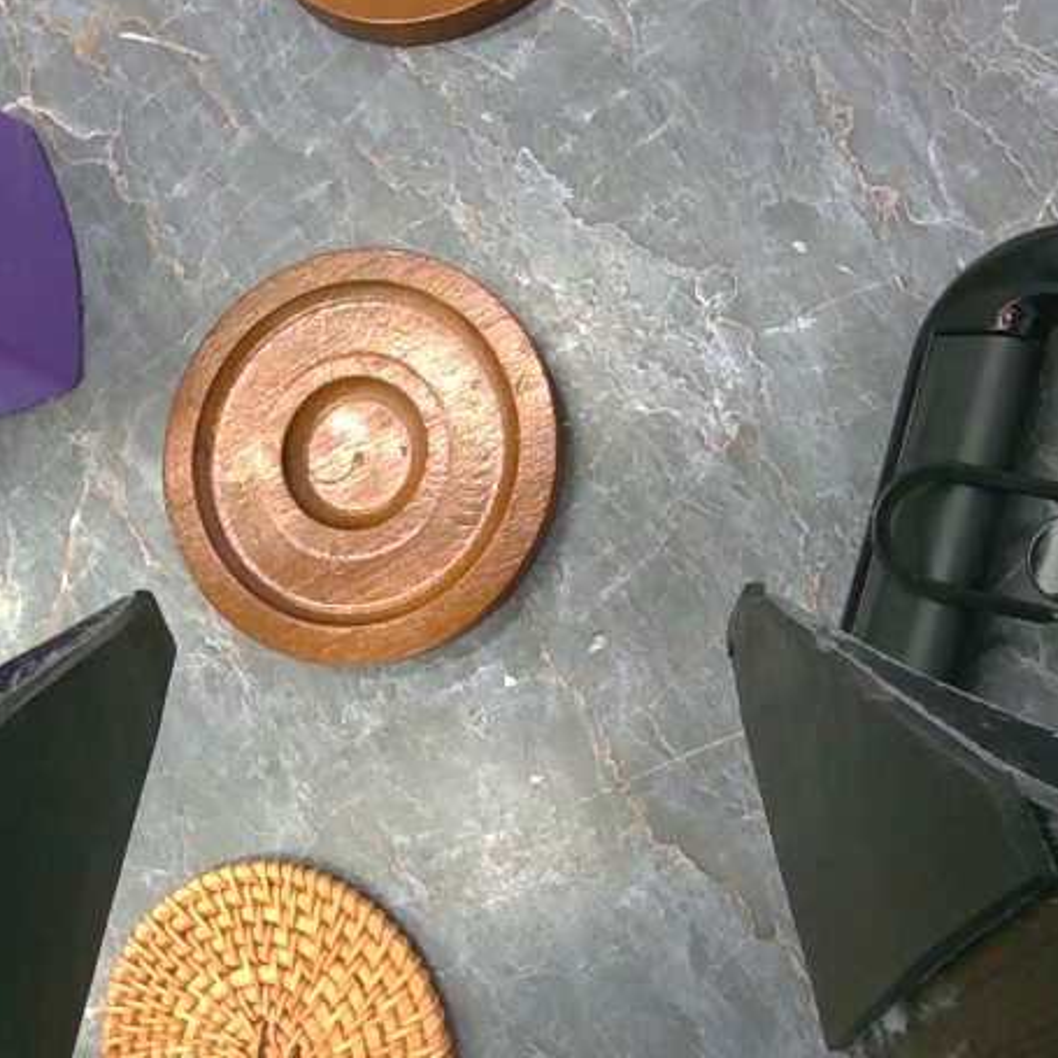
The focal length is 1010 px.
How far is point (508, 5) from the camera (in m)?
0.27
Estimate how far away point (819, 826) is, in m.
0.11
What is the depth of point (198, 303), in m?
0.29
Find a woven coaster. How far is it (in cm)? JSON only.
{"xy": [268, 970], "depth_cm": 25.6}
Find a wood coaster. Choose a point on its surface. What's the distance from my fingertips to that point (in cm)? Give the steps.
Where the fingertips would meet: at (447, 616), depth ≈ 15.0 cm
Wood coaster: at (363, 419), depth ≈ 26.7 cm
Forward = object depth − fingertip depth = 26.7 − 15.0 = 11.7 cm
Right of the fingertips ≈ -2.3 cm
Down from the fingertips ≈ -3.9 cm
Total distance = √(forward² + right² + down²) = √(11.7² + (-2.3)² + (-3.9)²) = 12.5 cm
